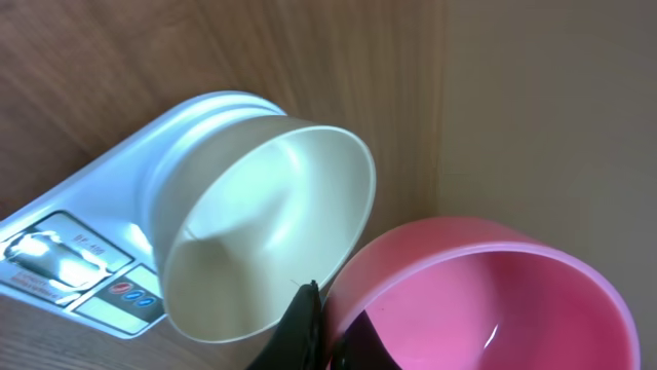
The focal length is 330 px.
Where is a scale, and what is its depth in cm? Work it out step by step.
Location: (76, 250)
Endpoints: (56, 313), (180, 104)
Span in the image = √((180 − 56)² + (313 − 104)²) = 243 px
Physical span ≈ 16.9 cm
Distance = focal length × physical span ÷ span in the image = 330 × 16.9 ÷ 243 = 23.0 cm
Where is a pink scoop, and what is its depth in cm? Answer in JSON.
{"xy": [479, 299], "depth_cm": 10.8}
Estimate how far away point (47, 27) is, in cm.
16.9
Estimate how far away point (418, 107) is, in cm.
45.4
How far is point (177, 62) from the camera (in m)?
0.219
